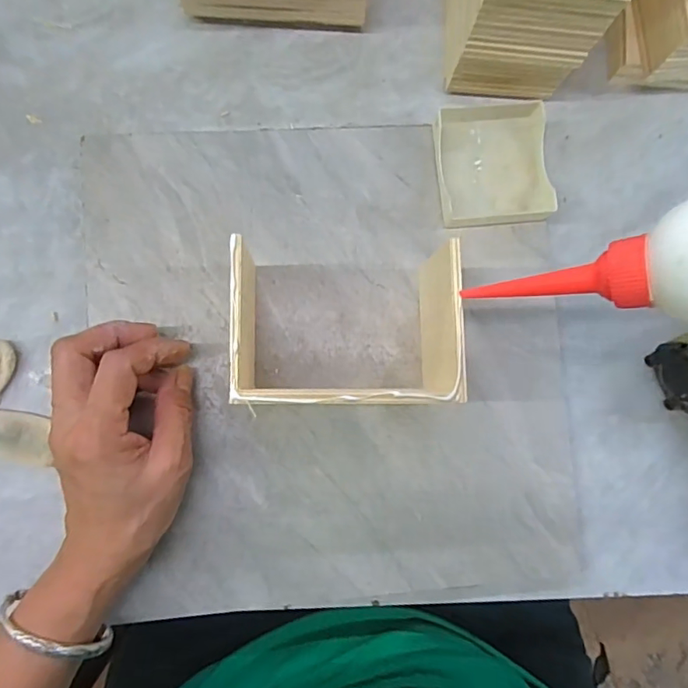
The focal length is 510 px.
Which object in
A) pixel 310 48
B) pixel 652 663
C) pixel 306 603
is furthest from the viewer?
pixel 652 663

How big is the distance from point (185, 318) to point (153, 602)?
172mm

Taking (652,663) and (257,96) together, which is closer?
(257,96)

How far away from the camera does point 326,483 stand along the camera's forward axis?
318 millimetres

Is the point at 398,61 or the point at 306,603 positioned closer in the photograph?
the point at 306,603

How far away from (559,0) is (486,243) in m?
0.137

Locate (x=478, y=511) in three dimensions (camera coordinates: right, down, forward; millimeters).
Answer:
(86, 107, 323)

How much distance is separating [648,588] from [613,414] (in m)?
0.116

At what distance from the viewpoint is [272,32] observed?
1.138ft

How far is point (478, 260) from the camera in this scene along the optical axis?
1.119 ft

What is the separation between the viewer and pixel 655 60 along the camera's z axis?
0.327 metres

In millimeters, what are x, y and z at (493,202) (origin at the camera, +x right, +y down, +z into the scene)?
(100, -94, 338)

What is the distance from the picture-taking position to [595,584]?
1.090 feet

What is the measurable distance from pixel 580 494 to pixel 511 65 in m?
0.279

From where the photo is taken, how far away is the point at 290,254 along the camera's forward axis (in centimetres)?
32.8

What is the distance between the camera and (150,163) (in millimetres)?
325

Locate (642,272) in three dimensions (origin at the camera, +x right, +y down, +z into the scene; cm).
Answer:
(11.5, -2.8, 19.5)

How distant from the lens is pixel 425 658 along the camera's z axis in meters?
0.334

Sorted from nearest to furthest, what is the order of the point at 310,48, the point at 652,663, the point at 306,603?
the point at 306,603 → the point at 310,48 → the point at 652,663

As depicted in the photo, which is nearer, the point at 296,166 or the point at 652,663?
the point at 296,166

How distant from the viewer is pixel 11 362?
313 mm

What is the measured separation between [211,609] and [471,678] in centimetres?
17.2

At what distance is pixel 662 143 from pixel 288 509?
14.36 inches
